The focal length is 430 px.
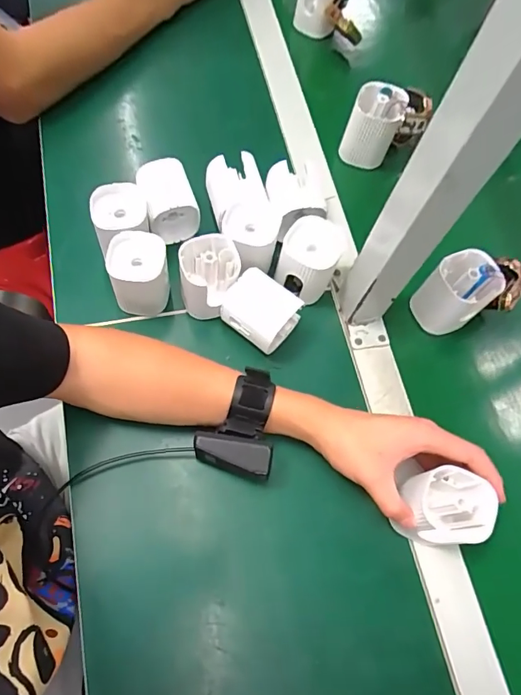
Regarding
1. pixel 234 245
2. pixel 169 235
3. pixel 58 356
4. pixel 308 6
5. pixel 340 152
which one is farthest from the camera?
pixel 308 6

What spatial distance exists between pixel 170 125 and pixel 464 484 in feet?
2.257

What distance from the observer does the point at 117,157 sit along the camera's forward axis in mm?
566

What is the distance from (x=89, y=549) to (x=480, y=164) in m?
0.413

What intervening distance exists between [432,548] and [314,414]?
15.9 cm

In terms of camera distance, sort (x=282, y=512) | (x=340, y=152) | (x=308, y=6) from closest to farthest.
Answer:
(x=282, y=512) → (x=340, y=152) → (x=308, y=6)

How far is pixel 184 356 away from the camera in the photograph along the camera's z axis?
385mm

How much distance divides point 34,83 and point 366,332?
492 mm

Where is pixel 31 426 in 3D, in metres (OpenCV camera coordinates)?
(-0.334, 0.116, 0.577)

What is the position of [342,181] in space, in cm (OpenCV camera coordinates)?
(9.5, -20.2, 61.9)

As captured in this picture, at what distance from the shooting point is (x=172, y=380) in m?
0.368

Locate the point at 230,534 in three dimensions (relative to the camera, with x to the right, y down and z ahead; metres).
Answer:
(-0.028, 0.172, 0.371)

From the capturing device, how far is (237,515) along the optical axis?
37.7 centimetres

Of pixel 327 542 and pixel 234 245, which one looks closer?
pixel 327 542

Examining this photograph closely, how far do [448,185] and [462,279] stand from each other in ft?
0.499

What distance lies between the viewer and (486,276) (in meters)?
0.465

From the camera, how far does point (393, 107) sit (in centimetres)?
55.0

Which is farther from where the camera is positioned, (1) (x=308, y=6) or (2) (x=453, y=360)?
(1) (x=308, y=6)

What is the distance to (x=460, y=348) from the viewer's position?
534mm

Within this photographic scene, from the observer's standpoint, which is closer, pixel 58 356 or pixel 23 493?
pixel 58 356

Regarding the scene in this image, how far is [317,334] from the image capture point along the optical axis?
0.473 meters

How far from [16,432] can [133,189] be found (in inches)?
14.41

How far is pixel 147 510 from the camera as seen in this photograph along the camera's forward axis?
1.222ft
